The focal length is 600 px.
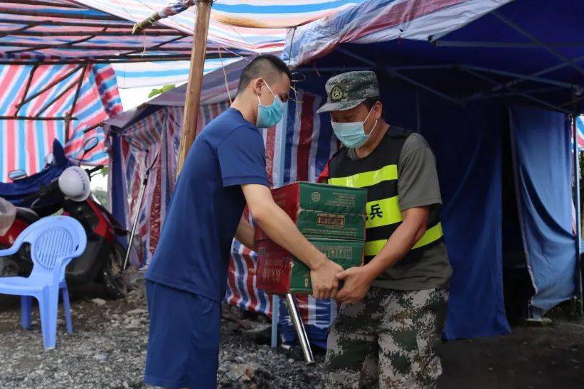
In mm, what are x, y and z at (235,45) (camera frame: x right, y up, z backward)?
(-464, 1228, -5034)

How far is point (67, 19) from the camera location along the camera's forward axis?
565 centimetres

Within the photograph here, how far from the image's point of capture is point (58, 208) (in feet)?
22.0

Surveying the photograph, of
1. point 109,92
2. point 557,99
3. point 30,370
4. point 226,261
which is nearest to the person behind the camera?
point 226,261

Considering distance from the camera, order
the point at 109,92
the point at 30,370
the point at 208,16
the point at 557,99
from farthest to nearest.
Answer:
the point at 109,92 > the point at 557,99 > the point at 30,370 > the point at 208,16

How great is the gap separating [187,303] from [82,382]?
2.15 meters

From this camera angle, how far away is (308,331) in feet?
15.7

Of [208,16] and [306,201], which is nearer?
[306,201]

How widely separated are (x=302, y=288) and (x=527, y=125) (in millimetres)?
4357

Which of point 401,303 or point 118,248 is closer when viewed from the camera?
point 401,303

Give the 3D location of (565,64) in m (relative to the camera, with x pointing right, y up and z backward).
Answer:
(1.93, 0.92, -4.17)

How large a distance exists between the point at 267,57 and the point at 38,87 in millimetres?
8922

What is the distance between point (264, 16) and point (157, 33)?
1.38 m

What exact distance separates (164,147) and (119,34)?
2208mm

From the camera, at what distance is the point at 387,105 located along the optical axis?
5.10m

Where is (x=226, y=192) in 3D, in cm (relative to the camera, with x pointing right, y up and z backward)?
(-25, 1, -235)

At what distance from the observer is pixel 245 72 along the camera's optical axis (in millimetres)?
2562

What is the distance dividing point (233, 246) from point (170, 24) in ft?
7.16

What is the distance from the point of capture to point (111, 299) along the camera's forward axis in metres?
6.67

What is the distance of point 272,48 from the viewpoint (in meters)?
5.35

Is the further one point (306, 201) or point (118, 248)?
point (118, 248)

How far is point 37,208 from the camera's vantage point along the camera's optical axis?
6520 millimetres

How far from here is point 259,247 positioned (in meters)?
2.77
